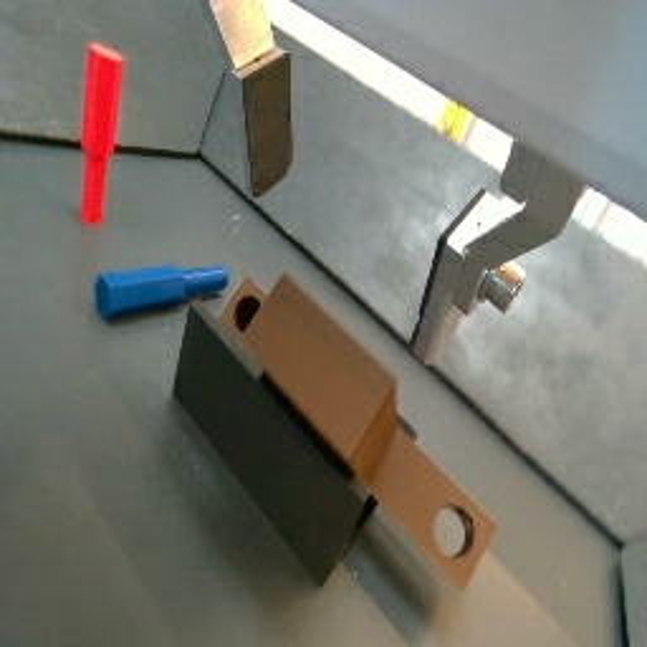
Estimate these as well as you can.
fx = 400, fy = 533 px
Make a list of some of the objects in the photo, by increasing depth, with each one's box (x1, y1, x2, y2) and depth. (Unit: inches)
brown bracket: [220, 275, 495, 586]; 6.0 in
blue plastic peg: [96, 265, 230, 321]; 9.8 in
red plastic peg: [81, 43, 124, 225]; 10.9 in

